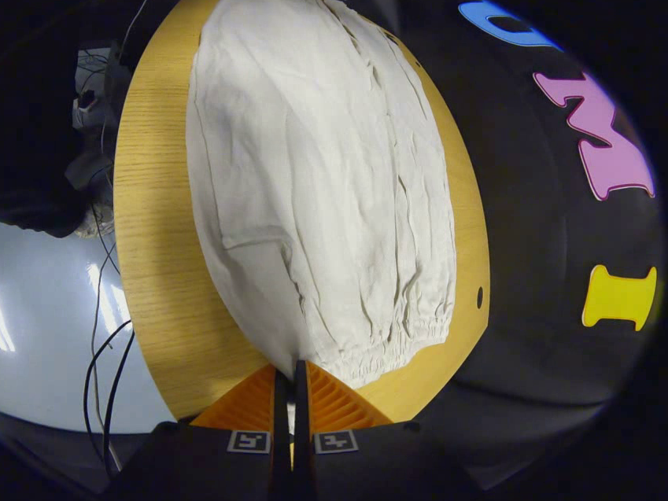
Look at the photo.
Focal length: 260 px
distance from camera to the spot at <215, 261> (mm): 124
the spot at <162, 232>-the spot at <378, 205> closer to camera: spot at <162, 232>
proximity winner the spot at <481, 253> vs the spot at <208, 185>: spot at <208, 185>
more remote of the spot at <443, 398> and the spot at <127, 278>: spot at <443, 398>
measured distance the spot at <162, 232> to the spot at <215, 261> (mm): 37
